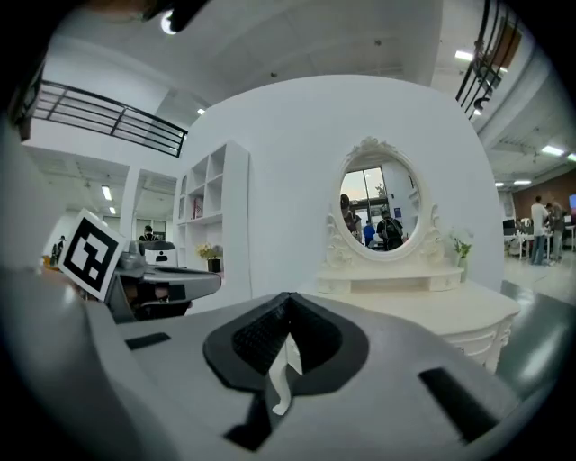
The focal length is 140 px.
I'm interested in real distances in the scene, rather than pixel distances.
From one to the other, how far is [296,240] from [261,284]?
1.535 ft

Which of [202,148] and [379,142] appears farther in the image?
[202,148]

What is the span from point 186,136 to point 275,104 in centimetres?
281.2

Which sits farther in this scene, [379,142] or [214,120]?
[214,120]

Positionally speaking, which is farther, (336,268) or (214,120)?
(214,120)

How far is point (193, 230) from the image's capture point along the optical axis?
1.30 meters

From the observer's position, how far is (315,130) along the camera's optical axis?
0.88 metres

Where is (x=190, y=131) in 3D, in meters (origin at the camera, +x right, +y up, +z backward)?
(-2.277, 2.199, -2.316)

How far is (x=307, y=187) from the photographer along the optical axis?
888 mm

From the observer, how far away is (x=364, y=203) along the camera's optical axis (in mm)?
721

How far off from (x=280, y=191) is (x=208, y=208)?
665 mm

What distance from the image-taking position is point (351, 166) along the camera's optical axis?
28.92 inches

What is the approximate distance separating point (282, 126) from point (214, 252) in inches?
50.15

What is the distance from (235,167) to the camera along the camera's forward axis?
40.95 inches

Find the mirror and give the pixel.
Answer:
(380, 212)

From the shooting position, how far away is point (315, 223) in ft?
2.79

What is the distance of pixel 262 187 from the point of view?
42.30 inches

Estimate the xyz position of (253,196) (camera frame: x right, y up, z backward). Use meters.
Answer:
(-0.305, 0.252, -1.118)
